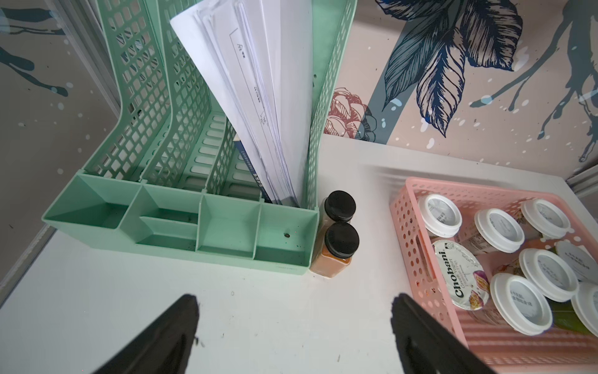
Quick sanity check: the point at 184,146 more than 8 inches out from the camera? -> yep
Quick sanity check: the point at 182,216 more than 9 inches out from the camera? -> yep
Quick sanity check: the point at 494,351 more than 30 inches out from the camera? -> nope
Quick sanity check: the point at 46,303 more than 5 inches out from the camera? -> yep
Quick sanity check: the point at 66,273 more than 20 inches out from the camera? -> nope
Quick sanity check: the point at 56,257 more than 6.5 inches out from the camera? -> yep
